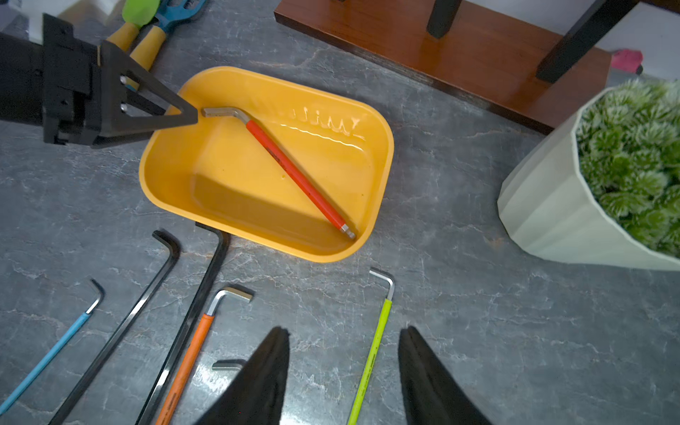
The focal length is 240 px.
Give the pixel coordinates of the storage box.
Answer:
(386,147)

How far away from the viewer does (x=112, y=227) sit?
0.951ft

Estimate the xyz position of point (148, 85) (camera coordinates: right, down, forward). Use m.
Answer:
(-0.158, -0.094, 0.195)

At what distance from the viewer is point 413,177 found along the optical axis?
303 mm

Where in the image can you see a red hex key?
[294, 173]

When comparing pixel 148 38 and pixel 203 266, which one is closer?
pixel 203 266

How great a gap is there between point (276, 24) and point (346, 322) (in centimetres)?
41.6

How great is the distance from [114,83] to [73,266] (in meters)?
0.23

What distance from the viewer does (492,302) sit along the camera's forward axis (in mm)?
264

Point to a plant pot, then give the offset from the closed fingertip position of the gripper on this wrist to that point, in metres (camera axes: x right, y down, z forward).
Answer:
(544,206), offset (0.180, -0.052, 0.114)

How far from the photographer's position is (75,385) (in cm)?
24.2

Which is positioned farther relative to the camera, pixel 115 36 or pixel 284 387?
pixel 115 36

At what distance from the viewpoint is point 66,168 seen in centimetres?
31.2

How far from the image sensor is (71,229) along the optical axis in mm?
290

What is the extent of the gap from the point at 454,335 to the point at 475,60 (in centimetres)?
33.4

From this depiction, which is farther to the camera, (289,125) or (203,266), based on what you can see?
(289,125)

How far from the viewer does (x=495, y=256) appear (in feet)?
0.91

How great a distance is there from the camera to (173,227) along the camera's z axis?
289 mm

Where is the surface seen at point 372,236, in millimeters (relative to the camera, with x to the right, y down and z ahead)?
(38, 31, 284)

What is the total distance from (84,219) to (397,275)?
15.22 inches

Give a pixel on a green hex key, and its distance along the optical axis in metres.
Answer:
[372,353], 0.245 metres
